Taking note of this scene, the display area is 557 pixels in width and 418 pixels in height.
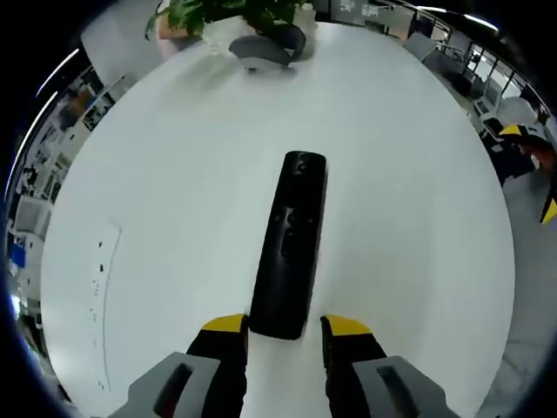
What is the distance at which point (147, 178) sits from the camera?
192 mm

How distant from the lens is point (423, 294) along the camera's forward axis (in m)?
0.13

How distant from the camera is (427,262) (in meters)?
0.14

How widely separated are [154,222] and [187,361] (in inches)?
6.83

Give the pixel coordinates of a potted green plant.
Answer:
[231,13]

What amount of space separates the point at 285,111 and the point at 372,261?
8.25 inches

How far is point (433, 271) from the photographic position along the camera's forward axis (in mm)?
141

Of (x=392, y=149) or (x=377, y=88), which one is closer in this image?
(x=392, y=149)

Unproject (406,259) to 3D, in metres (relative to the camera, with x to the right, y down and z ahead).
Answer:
(0.113, 0.036, 0.147)

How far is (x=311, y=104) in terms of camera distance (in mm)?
221

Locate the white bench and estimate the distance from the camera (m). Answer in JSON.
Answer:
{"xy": [418, 192], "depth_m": 0.170}

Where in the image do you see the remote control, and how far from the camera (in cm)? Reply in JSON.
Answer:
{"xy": [291, 246], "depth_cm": 14.1}

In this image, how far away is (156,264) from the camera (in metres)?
0.15

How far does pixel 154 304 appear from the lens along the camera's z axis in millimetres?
139

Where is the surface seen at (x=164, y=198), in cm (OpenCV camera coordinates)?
(-14.3, -2.7, 17.9)

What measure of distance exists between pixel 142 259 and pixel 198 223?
0.09 metres

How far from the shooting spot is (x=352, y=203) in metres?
0.17

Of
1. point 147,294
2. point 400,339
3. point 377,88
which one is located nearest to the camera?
point 400,339

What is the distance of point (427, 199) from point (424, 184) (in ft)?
0.07
